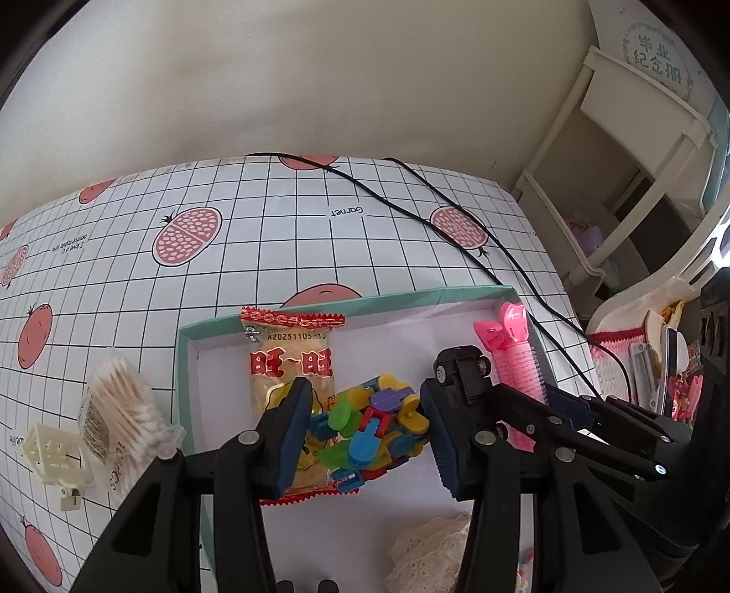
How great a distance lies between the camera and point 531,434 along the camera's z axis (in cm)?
10.6

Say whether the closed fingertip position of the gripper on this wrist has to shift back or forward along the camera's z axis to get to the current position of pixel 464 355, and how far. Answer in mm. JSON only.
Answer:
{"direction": "forward", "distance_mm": 27}

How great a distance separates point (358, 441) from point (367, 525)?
0.088 metres

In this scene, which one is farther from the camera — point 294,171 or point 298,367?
point 294,171

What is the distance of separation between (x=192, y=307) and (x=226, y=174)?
0.160 m

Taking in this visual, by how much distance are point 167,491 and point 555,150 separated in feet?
1.812

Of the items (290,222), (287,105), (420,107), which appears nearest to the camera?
(290,222)

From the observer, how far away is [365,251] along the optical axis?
0.222 m

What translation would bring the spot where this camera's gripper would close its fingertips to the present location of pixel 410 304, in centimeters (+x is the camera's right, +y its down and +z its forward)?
(3.1, -4.0, 5.0)

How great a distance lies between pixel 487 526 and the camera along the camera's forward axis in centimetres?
4.4

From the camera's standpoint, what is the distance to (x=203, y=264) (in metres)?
0.190

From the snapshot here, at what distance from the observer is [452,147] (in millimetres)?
358

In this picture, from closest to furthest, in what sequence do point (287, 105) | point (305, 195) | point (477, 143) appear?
point (305, 195) < point (287, 105) < point (477, 143)

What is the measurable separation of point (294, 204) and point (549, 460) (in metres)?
0.254

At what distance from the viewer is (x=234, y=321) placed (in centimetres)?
14.4

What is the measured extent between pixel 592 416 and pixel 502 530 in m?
0.122

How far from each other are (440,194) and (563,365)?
0.217 meters

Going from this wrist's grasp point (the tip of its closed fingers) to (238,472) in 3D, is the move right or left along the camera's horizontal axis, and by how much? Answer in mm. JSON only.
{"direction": "left", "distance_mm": 33}

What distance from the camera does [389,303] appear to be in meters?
0.173

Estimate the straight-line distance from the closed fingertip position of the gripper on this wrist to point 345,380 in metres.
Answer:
0.037

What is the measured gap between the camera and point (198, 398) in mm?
140

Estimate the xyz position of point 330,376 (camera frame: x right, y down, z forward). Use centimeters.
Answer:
(-1.6, 3.1, 13.6)

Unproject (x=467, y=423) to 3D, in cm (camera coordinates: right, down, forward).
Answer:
(3.5, 3.7, 8.4)

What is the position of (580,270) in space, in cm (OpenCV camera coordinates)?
(28.8, -5.7, 28.5)

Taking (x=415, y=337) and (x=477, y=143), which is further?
(x=477, y=143)

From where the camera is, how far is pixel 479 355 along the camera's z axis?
15.9 cm

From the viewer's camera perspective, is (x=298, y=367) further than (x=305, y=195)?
No
